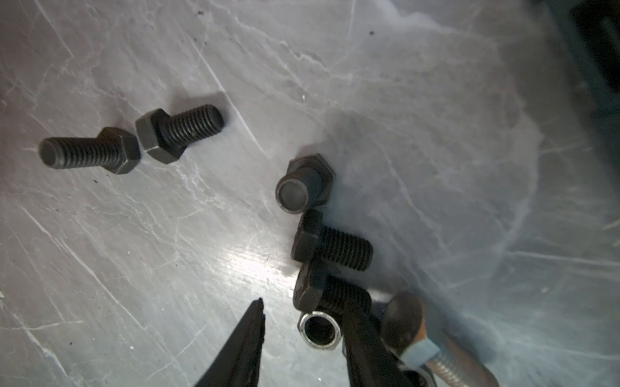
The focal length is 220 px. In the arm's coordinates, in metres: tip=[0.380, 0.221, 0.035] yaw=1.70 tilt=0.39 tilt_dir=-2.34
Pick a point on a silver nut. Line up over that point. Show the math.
Silver nut: at (319, 330)
Where the gripper would land: (300, 312)
Error right in the image ≈ 0.006 m
Error up in the image ≈ -0.018 m
Image right, in the arm's axes = (cos(yaw), sin(yaw)) = (cos(1.70), sin(1.70)) = (-0.129, 0.992)
Image up, in the arm's axes = (-sin(yaw), cos(yaw)) = (-0.992, -0.129)
Move = error right * image right + error up * image up = 0.006 * (-0.129, 0.992) + (-0.018) * (-0.992, -0.129) = (0.017, 0.008) m
Goal = tip + move = (0.380, 0.221) + (0.017, 0.008) = (0.397, 0.229) m
Distance to move = sqrt(0.017^2 + 0.008^2) = 0.019 m
Lined up already (within 0.02 m)? 0.019 < 0.02, so yes
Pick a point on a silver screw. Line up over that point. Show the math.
Silver screw: at (449, 365)
Where the gripper would land: (300, 312)
Error right in the image ≈ 0.059 m
Error up in the image ≈ -0.013 m
Image right, in the arm's axes = (cos(yaw), sin(yaw)) = (cos(1.70), sin(1.70)) = (-0.129, 0.992)
Image up, in the arm's axes = (-sin(yaw), cos(yaw)) = (-0.992, -0.129)
Move = error right * image right + error up * image up = 0.059 * (-0.129, 0.992) + (-0.013) * (-0.992, -0.129) = (0.005, 0.060) m
Goal = tip + move = (0.380, 0.221) + (0.005, 0.060) = (0.385, 0.281) m
Distance to move = sqrt(0.005^2 + 0.060^2) = 0.060 m
Lined up already (within 0.02 m)? 0.060 >= 0.02, so no
